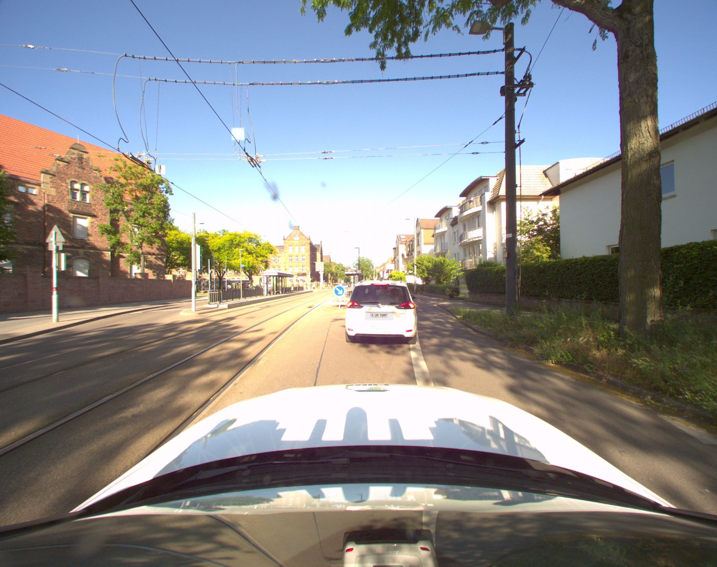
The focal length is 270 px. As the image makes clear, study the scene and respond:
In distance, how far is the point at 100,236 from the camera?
30054 millimetres

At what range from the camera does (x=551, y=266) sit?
433 inches

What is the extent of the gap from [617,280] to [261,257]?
193 ft

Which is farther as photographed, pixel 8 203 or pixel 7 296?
pixel 8 203

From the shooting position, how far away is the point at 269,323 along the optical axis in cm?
1070

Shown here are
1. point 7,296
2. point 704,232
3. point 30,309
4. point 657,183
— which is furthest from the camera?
point 30,309

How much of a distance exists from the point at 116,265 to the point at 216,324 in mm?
34207

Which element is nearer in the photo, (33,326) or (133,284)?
(33,326)

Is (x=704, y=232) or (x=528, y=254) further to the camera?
(x=528, y=254)

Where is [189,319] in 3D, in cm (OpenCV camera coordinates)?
(-825, 175, 1276)

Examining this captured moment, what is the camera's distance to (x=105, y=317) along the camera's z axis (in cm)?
1390

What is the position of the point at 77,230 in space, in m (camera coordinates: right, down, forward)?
(-32.58, -5.77, 30.54)

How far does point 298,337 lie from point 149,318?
9.87m

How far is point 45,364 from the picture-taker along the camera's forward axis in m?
5.56

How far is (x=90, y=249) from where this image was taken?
3117cm

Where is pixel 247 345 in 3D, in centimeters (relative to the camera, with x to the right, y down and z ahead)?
(-297, 162, 691)

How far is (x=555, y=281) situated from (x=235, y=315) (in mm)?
15047

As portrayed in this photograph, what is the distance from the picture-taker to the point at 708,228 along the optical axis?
9.90 metres

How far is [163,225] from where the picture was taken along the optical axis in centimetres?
3272

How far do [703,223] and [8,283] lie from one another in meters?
31.9

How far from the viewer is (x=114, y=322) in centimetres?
1227

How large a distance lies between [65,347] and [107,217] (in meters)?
35.9

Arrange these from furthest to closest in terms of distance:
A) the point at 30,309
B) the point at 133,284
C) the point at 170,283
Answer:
the point at 170,283 → the point at 133,284 → the point at 30,309
